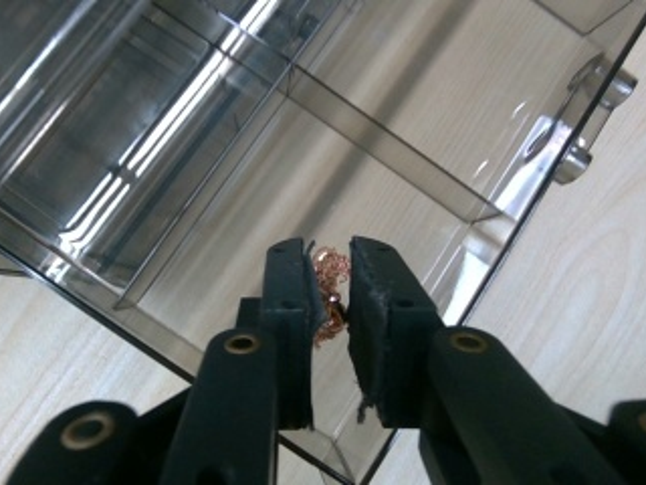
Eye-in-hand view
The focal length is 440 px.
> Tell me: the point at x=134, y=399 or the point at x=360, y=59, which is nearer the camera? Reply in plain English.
Depth-wise, of the point at x=134, y=399 and the point at x=360, y=59, the nearer is the point at x=134, y=399.
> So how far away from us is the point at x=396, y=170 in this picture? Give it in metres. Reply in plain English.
The scene depth at the point at x=396, y=170 is 0.197 metres.
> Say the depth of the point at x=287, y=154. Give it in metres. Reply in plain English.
From where the picture was taken, the point at x=287, y=154 is about 0.194 metres away.
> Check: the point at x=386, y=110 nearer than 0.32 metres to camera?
yes
